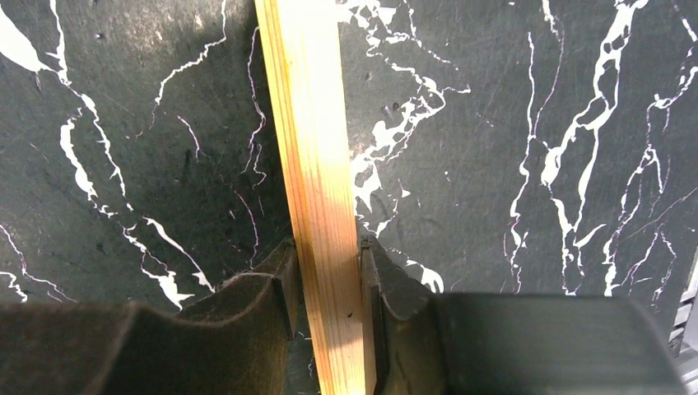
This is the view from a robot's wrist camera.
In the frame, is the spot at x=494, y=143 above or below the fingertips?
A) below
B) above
B) above
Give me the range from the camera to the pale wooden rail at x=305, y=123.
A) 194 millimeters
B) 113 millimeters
B) 113 millimeters
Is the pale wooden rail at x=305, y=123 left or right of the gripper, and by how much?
left by 6 millimeters
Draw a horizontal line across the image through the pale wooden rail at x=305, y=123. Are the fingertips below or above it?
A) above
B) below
B) below
